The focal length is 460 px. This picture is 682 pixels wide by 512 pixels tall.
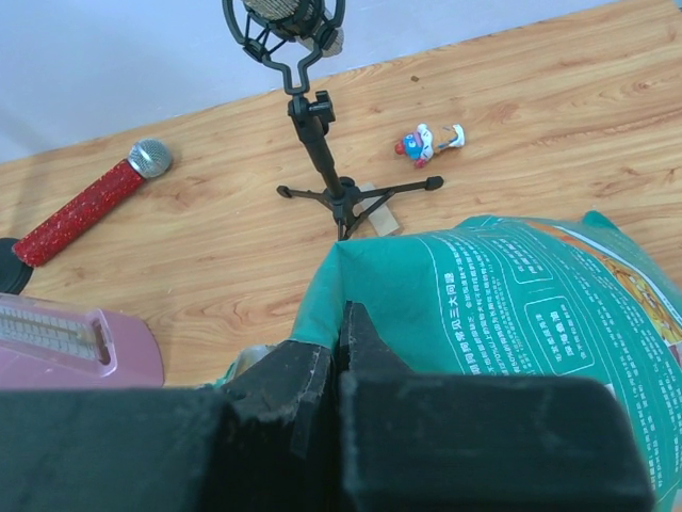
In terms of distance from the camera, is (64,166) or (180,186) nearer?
(180,186)

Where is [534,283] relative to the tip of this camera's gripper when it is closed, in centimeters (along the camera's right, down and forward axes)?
(6.9, -0.7, 1.1)

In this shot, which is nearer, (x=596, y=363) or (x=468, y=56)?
(x=596, y=363)

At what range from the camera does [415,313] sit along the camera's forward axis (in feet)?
0.508

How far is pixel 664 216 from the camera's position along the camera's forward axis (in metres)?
0.441

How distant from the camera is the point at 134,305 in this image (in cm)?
56.2

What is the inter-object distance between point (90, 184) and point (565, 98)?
0.659m

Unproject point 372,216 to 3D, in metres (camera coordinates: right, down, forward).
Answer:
(0.036, -0.045, 0.514)

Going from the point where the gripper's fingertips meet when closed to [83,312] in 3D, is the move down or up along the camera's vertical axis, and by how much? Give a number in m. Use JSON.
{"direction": "down", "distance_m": 0.041}

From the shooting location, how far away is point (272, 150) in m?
0.618

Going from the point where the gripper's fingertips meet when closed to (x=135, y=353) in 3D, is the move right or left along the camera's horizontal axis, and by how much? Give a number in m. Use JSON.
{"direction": "left", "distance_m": 0.215}

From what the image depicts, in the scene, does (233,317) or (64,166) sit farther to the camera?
(64,166)

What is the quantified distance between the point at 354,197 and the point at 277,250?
0.123m

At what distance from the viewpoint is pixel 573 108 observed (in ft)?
1.723

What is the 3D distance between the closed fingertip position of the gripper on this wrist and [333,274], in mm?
15

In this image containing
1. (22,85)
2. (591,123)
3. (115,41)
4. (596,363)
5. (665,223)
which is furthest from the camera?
(22,85)

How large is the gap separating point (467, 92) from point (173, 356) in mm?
478

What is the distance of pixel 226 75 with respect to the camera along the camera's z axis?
25.43 inches

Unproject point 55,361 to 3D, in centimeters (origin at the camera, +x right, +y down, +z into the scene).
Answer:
(-25.0, 9.2, 41.1)

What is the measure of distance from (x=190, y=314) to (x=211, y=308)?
1.06 inches

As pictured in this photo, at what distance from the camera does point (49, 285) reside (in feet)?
2.008

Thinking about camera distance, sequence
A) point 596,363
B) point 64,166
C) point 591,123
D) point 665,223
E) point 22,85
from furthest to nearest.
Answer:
point 64,166 > point 22,85 > point 591,123 > point 665,223 > point 596,363

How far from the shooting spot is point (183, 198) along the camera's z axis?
2.033 feet

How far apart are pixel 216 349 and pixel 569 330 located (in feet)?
1.381

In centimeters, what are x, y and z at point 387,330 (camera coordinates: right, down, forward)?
(1.6, 2.5, 15.2)

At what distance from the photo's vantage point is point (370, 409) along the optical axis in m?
0.033

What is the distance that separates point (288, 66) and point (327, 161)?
0.089 meters
